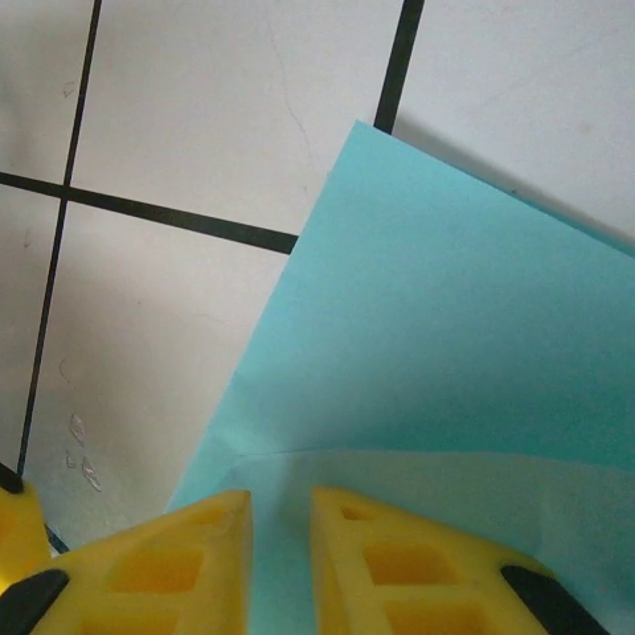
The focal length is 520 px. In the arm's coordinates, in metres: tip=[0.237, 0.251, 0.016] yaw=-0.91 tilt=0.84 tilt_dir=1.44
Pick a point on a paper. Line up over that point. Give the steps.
Paper: pixel (442, 318)
Where the gripper would land: (304, 507)
Error right in the image ≈ 0.028 m
Error up in the image ≈ 0.034 m
Image right, in the arm's axes = (cos(yaw), sin(yaw)) = (cos(-0.91), sin(-0.91)) = (0.614, -0.790)
Image up, in the arm's axes = (-sin(yaw), cos(yaw)) = (0.790, 0.614)
Move = error right * image right + error up * image up = 0.028 * (0.614, -0.790) + 0.034 * (0.790, 0.614) = (0.044, -0.001) m
Target = tip + move = (0.237, 0.251) + (0.044, -0.001) = (0.281, 0.250) m
Distance to move = sqrt(0.044^2 + (-0.001)^2) = 0.044 m
Already lined up (within 0.02 m)? 0.044 >= 0.02, so no
